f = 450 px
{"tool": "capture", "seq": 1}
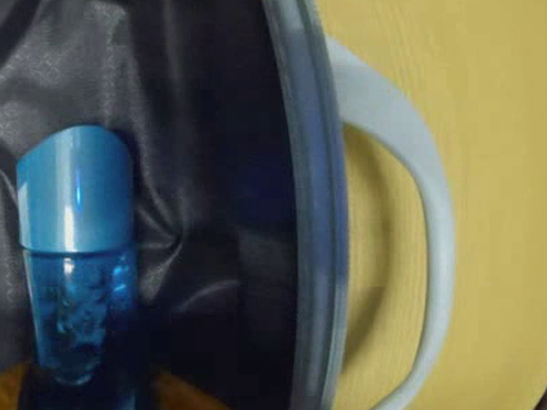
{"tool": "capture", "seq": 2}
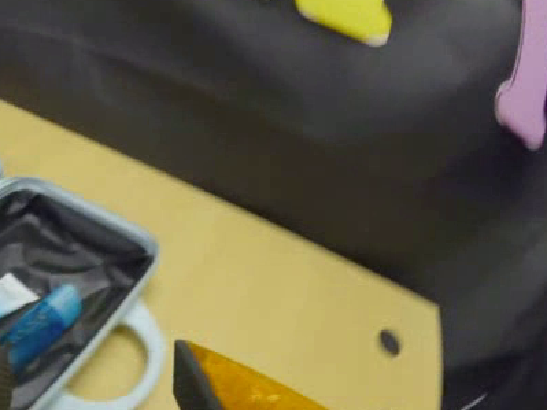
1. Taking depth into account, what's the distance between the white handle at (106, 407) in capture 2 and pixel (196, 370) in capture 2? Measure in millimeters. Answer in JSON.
{"estimate_mm": 265}
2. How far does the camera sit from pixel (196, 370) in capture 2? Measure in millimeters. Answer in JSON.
{"estimate_mm": 125}
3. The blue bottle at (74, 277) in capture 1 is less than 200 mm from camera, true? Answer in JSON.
{"estimate": true}
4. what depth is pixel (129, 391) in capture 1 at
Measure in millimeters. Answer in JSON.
{"estimate_mm": 118}
